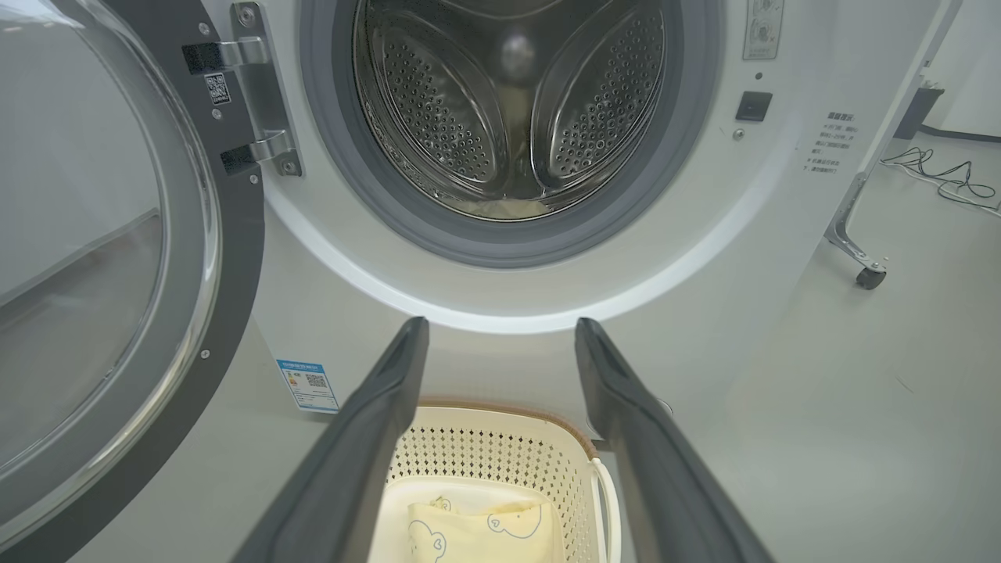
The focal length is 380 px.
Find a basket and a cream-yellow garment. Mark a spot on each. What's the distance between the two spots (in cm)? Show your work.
Basket: at (488, 456), depth ≈ 47.0 cm
Cream-yellow garment: at (509, 534), depth ≈ 39.9 cm
Difference across the image ≈ 5.6 cm
Depth difference = 47.0 - 39.9 = 7.1 cm
Straight-line distance = √(difference across the image² + depth difference²) = √(5.6² + 7.1²) = 9.0 cm
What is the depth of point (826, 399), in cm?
63.9
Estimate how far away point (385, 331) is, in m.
0.449
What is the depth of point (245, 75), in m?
0.299
